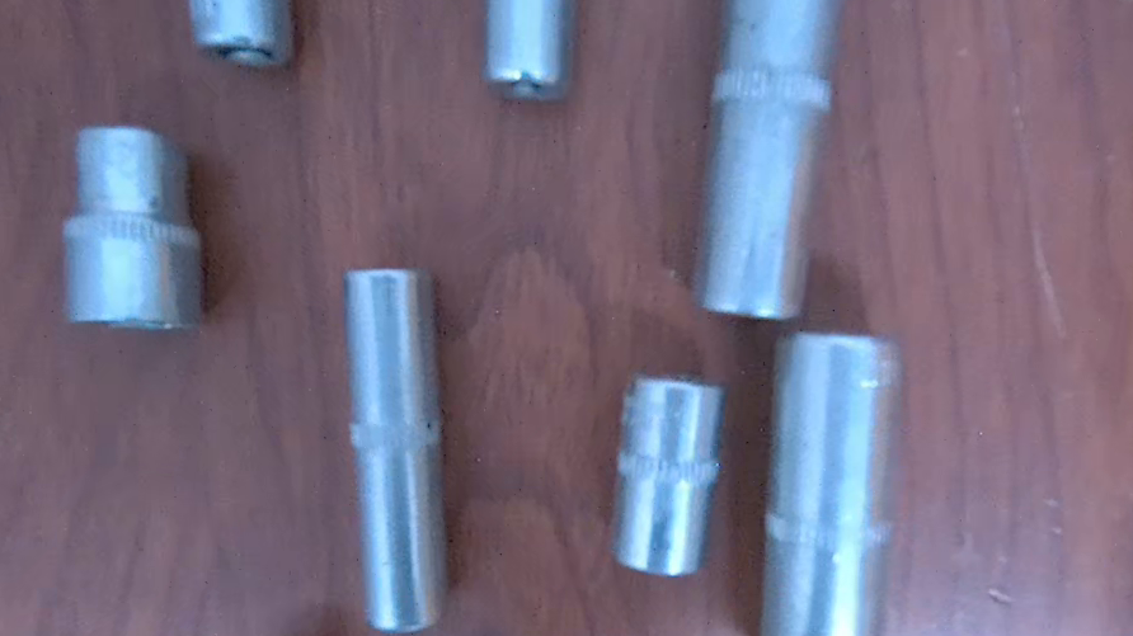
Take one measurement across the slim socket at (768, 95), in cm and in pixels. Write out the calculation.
Real size ≈ 1.5 cm
Edges: (714, 88), (830, 103)
Size in pixels = √((830 − 714)² + (103 − 88)²) = 117 px
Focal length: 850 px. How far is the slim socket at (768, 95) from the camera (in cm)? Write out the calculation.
Depth = focal length × real size / size in pixels = 850 × 1.5 / 117 = 10.9 cm
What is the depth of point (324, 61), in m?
0.118
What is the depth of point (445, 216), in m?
0.121
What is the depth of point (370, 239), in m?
0.121
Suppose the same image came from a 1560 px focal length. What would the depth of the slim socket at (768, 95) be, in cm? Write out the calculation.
Depth = focal length × real size / size in pixels = 1560 × 1.5 / 117 = 20.0 cm
